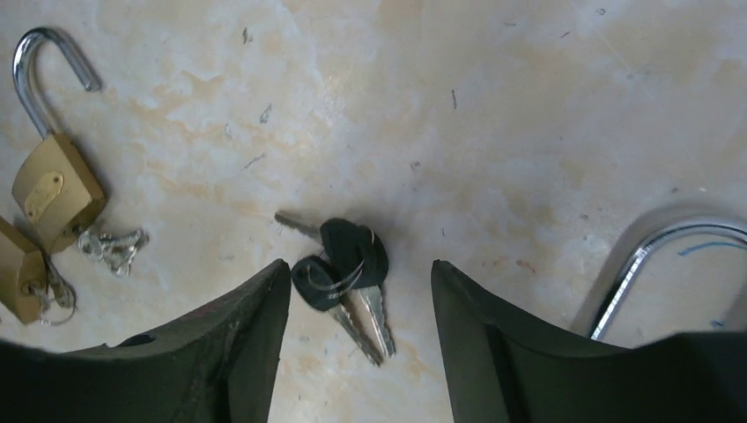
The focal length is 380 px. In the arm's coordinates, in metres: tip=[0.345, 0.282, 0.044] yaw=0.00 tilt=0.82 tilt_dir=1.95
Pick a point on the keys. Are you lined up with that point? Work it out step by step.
Keys: at (346, 258)
Spot straight below the gripper: (376, 258)
Offset right in the picture ≈ -0.012 m
Offset up in the picture ≈ 0.000 m
Picture right, in the arm's axes = (cos(yaw), sin(yaw)) = (cos(0.00), sin(0.00)) = (1.000, 0.000)
Picture up, in the arm's axes = (-sin(yaw), cos(yaw)) = (0.000, 1.000)
Move = offset right × picture right + offset up × picture up = -0.012 × (1.000, 0.000) + 0.000 × (0.000, 1.000) = (-0.012, 0.000) m
Target = tip + move = (0.345, 0.282) + (-0.012, 0.000) = (0.333, 0.282) m
Length of the move = √((-0.012)² + 0.000²) = 0.012 m
Lined up (within 0.02 m)? 0.012 < 0.02, so yes
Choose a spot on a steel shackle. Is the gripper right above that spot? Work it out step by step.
Steel shackle: at (26, 88)
Spot straight below the gripper: (376, 258)
Offset right in the picture ≈ -0.238 m
Offset up in the picture ≈ 0.087 m
Picture right, in the arm's axes = (cos(yaw), sin(yaw)) = (cos(0.00), sin(0.00)) = (1.000, 0.000)
Picture up, in the arm's axes = (-sin(yaw), cos(yaw)) = (0.000, 1.000)
Move = offset right × picture right + offset up × picture up = -0.238 × (1.000, 0.000) + 0.087 × (0.000, 1.000) = (-0.238, 0.087) m
Target = tip + move = (0.345, 0.282) + (-0.238, 0.087) = (0.107, 0.369) m
Length of the move = √((-0.238)² + 0.087²) = 0.253 m
Lined up (within 0.02 m)? 0.253 ≥ 0.02, so no
